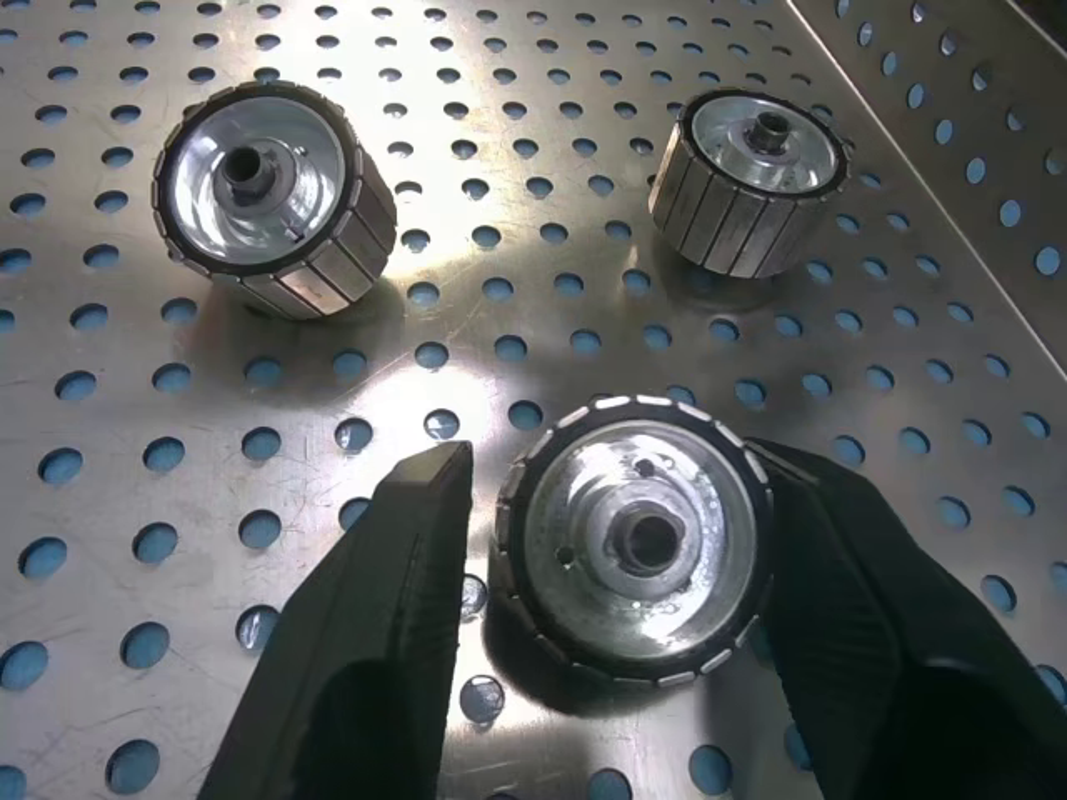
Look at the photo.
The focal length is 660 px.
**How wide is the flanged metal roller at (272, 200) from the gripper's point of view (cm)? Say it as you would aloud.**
four centimetres

